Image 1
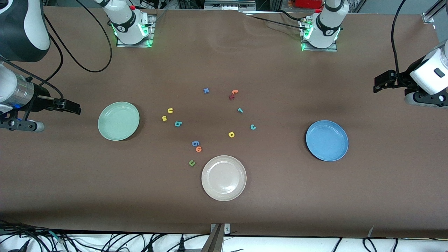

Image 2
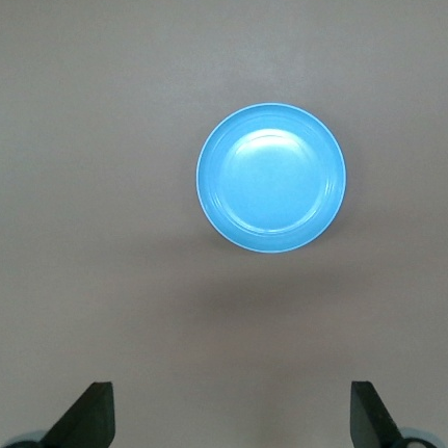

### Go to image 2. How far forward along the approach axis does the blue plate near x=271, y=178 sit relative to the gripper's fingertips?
Depth-wise, along the approach, the blue plate near x=271, y=178 lies in front of the fingers by 15.7 inches.

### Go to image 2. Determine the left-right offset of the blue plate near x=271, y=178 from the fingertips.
Compared with the fingertips, the blue plate near x=271, y=178 sits off to the side by 1.0 inches right.

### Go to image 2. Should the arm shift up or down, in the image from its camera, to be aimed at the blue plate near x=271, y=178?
For pointing at the blue plate near x=271, y=178, the required shift in the wrist image is up.

